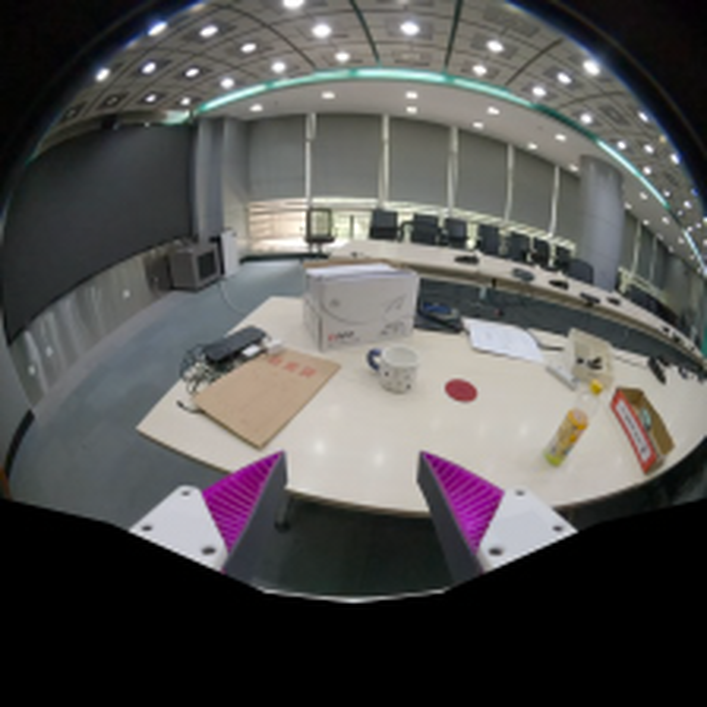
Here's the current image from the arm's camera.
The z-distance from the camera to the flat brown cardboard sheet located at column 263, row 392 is 25.5 in.
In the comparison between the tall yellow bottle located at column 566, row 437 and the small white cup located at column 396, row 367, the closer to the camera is the tall yellow bottle.
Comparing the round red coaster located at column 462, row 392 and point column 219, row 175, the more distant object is point column 219, row 175.
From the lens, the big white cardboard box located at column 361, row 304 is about 30.8 in away.
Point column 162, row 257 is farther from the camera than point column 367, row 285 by 96.2 in.
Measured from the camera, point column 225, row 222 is 156.6 in away.
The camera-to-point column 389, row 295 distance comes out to 31.6 in.
